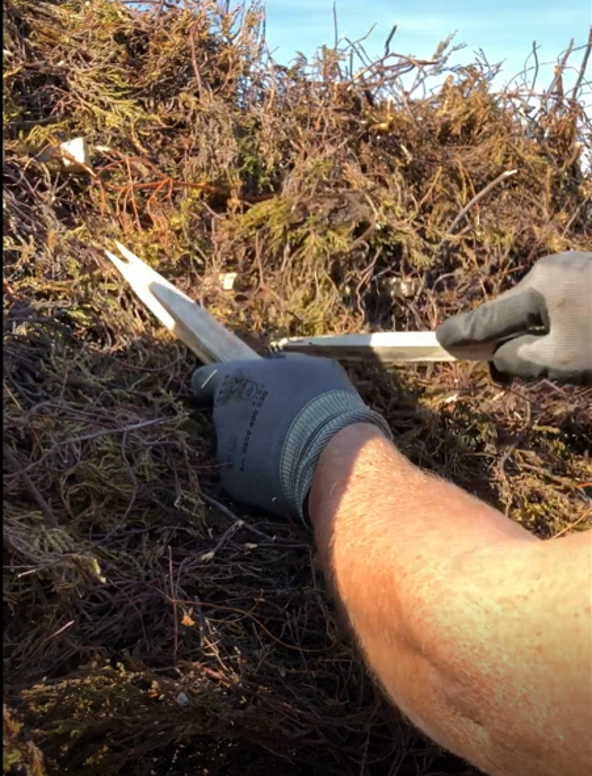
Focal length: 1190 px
Between the gray glove at x=278, y=423 and the brown twig at x=478, y=198, the distance is 29.8 centimetres.
Comparing the brown twig at x=478, y=198 and the white wood shard at x=385, y=347, the smaller distance from the camera belongs to the white wood shard.
The estimated width of the gray glove at x=278, y=423 is 10.4 centimetres.
From the viewpoint of this photo, the gray glove at x=278, y=423 is 75.1 centimetres away.
The width across the glove cuff at x=318, y=439 works out to 7.4 centimetres.
Side to side, the width of the brown twig at x=478, y=198 is about 0.5 centimetres.
